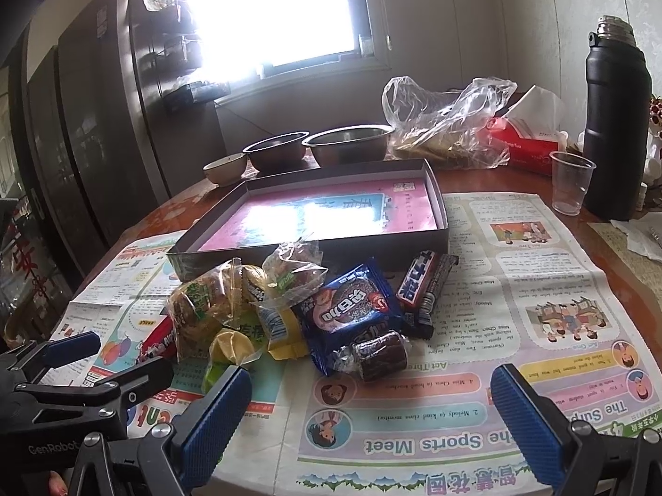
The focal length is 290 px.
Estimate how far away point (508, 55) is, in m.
1.006
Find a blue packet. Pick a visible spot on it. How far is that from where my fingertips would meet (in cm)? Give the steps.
Where the fingertips would meet: pixel (375, 363), depth: about 12.9 cm
Blue packet: pixel (356, 308), depth: about 19.1 cm
Ahead = object depth - fingertip depth = 19.1 - 12.9 = 6.2 cm
Right of the fingertips: about -1.2 cm
Down from the fingertips: about -2.0 cm
Distance = sqrt(ahead^2 + right^2 + down^2) = sqrt(6.2^2 + (-1.2)^2 + (-2.0)^2) = 6.6 cm
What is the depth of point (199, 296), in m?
0.188
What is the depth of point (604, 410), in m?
0.126
